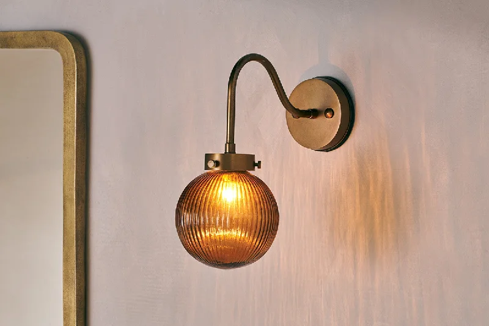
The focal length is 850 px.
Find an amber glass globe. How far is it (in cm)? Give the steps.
Position in the image: (226, 218)
Endpoints: (175, 216), (277, 221)
Apparent size = sqrt((277 - 175)^2 + (221 - 216)^2) = 102 px
Real size: about 14.9 cm
Depth = focal length * real size / apparent size = 850 * 14.9 / 102 = 124.2 cm
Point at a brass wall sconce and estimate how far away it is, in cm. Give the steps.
Position in the image: (239, 194)
Endpoints: (195, 257), (327, 77)
Apparent size = sqrt((327 - 195)^2 + (257 - 77)^2) = 223 px
Real size: about 32.6 cm
Depth = focal length * real size / apparent size = 850 * 32.6 / 223 = 124.3 cm
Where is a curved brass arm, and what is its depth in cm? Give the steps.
Position in the image: (275, 85)
Endpoints: (225, 136), (278, 77)
Apparent size = sqrt((278 - 225)^2 + (136 - 77)^2) = 79 px
Real size: about 11.9 cm
Depth = focal length * real size / apparent size = 850 * 11.9 / 79 = 128.0 cm
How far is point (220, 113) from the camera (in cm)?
151.7
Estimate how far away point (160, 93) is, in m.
1.586
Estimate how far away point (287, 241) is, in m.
1.439
